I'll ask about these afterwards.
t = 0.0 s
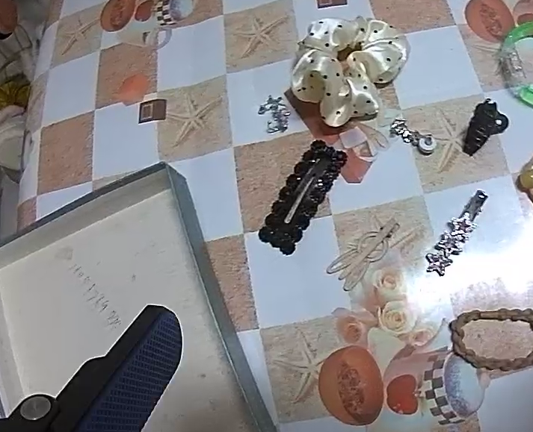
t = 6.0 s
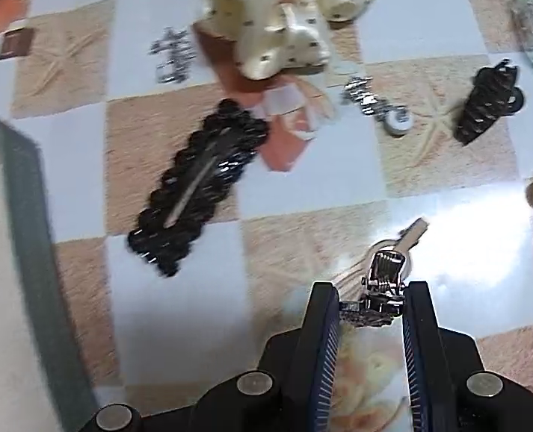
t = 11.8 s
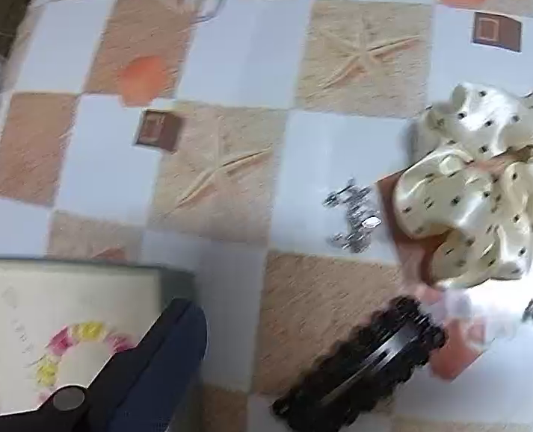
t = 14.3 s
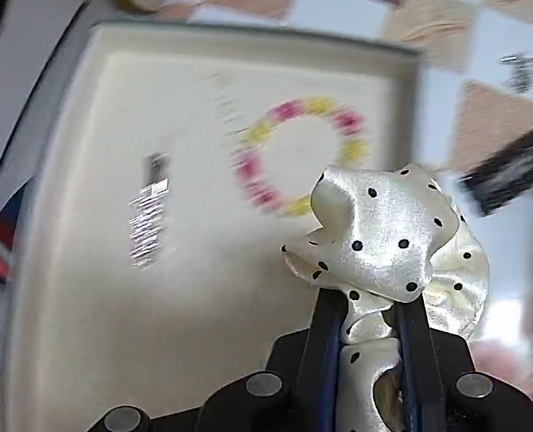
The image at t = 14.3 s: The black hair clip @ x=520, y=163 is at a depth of 246 millimetres.
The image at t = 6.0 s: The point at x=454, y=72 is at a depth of 201 millimetres.
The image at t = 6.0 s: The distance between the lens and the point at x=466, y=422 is 68 millimetres.
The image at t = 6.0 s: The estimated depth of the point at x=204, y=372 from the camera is 190 millimetres.
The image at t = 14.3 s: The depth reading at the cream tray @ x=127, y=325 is 253 millimetres.
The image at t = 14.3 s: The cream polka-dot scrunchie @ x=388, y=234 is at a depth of 115 millimetres.
